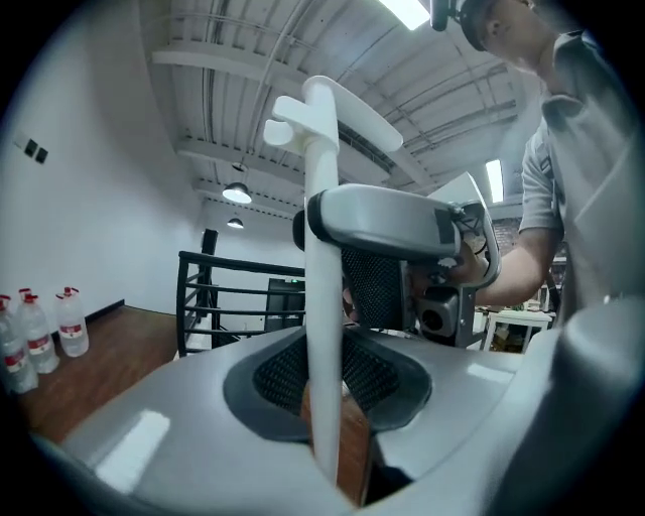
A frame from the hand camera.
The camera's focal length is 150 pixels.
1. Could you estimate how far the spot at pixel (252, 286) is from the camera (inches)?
214.0 inches.
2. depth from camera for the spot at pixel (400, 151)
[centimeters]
It's 182.8 centimeters away.
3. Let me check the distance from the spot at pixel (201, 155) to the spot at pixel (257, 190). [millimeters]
Straight line: 2155 millimeters.
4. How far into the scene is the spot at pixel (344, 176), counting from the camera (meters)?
The spot at pixel (344, 176) sits about 2.542 meters away.
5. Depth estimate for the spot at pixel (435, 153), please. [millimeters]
About 1871 millimeters.
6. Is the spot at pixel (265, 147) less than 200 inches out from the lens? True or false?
True
